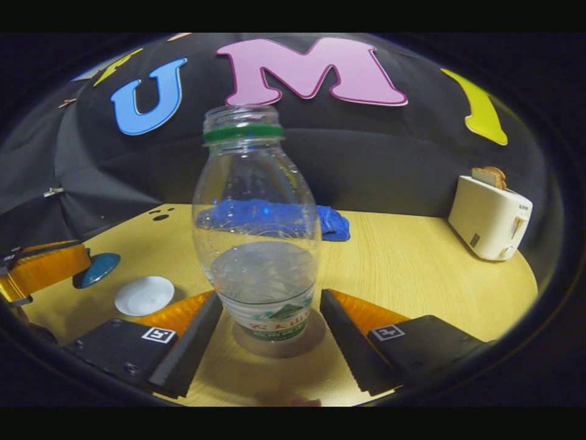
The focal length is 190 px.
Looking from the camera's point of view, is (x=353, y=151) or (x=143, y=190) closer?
(x=353, y=151)

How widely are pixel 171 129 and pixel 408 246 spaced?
2.305 ft

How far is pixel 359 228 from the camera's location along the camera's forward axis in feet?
1.268

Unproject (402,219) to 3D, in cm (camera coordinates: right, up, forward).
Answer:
(30.2, 0.9, 43.3)

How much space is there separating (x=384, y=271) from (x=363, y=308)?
16.7cm

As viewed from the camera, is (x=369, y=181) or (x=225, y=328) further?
(x=369, y=181)

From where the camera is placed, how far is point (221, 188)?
78 millimetres

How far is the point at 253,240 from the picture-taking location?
0.081 m

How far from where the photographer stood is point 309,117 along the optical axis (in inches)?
13.84

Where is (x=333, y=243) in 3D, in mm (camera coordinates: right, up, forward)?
(74, -47, 327)

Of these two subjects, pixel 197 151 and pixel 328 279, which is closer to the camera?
pixel 328 279

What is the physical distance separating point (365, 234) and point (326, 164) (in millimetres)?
207

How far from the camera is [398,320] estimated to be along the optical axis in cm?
8.0

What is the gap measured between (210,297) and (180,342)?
0.064 m

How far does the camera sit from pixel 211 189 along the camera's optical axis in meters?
0.080

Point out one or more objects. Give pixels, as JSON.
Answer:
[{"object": "white toaster", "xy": [491, 217]}, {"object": "white teacup", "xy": [144, 295]}, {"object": "lid", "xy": [98, 269]}, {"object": "clear water bottle", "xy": [257, 244]}, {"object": "round brown coaster", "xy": [281, 347]}]

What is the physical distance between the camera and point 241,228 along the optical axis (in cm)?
7.9

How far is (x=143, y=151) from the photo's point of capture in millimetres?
456
